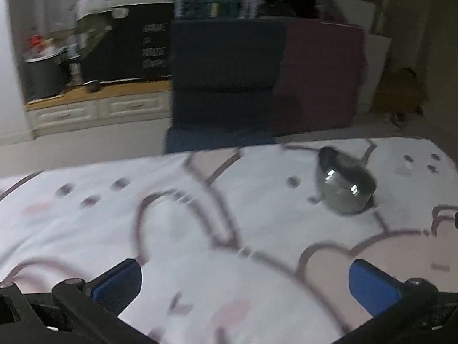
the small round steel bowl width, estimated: 90 mm
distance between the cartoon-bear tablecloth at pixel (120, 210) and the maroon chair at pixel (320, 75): 1774 mm
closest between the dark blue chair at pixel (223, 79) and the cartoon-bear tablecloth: the cartoon-bear tablecloth
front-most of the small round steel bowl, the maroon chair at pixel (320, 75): the small round steel bowl
